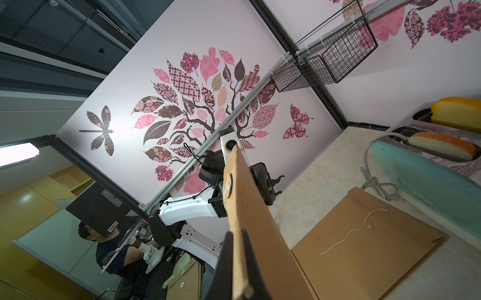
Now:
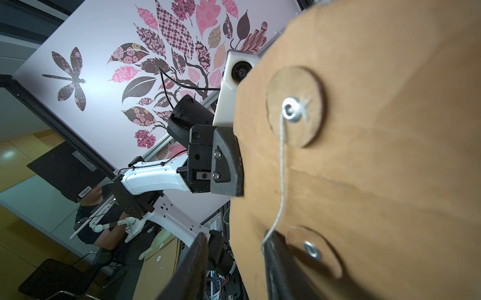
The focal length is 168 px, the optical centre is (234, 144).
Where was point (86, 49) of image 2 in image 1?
[113, 106]
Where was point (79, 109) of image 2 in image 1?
[108, 155]
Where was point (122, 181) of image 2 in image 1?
[159, 215]
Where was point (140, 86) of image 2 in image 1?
[158, 129]
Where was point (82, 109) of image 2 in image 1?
[110, 155]
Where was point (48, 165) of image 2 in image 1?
[82, 205]
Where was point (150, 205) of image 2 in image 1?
[178, 232]
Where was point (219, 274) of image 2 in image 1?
hidden
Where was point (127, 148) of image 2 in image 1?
[149, 183]
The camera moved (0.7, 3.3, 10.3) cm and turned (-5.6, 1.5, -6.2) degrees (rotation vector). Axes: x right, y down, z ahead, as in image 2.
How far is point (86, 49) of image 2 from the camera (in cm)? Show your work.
In image 1: (113, 106)
Lens distortion: small, but non-square pixels can throw off triangulation
Depth by eye ≈ 61.4 cm
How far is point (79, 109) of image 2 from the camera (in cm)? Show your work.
In image 1: (108, 155)
Lens distortion: small
Corrected for the turn = (108, 155) rotated by (5.6, -1.5, 6.2) degrees = (101, 124)
Shift in x = 101 − 79 = 22 px
Pixels from centre = 101 − 234 = -133 px
Depth = (focal length × move right − pixels from centre × move ahead) / shift = (168 × 0.7 − (-133) × 10.3) / 22 = (117.6 − (-1369.9)) / 22 = 1487.5 / 22 = 67.6 cm
